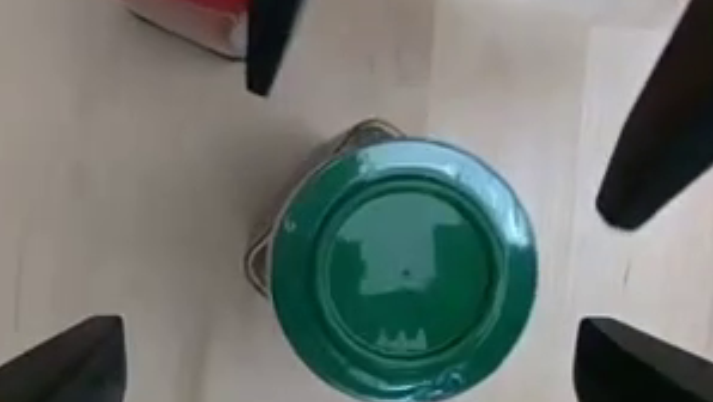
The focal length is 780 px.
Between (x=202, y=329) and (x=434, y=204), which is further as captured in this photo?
(x=202, y=329)

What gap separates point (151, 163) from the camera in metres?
0.226

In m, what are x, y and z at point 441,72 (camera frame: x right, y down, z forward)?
(0.025, -0.038, 0.237)

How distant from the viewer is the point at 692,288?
24.9 cm

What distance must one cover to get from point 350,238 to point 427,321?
0.061 ft

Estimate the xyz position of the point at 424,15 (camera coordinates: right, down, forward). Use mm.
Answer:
(20, -55, 235)

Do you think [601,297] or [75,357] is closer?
[75,357]

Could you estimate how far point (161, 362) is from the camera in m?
0.228

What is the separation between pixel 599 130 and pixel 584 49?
2.5 cm

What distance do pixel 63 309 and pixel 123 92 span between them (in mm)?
68

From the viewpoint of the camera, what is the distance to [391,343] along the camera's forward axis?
0.419ft

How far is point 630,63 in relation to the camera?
24.4cm

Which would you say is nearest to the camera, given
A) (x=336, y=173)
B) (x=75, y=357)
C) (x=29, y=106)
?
(x=75, y=357)

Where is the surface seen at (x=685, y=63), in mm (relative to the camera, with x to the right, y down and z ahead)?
(52, -22, 129)

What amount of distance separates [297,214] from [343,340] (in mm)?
22

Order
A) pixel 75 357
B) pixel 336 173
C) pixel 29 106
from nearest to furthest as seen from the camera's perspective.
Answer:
pixel 75 357, pixel 336 173, pixel 29 106

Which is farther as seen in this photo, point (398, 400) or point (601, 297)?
point (601, 297)

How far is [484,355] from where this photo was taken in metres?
0.130

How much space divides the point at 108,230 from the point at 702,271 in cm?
18.1

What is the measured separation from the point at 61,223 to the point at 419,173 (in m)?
0.137

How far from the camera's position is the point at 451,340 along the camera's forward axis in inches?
5.08

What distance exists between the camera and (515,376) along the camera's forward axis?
0.242m

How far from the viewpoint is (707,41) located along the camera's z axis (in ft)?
0.412
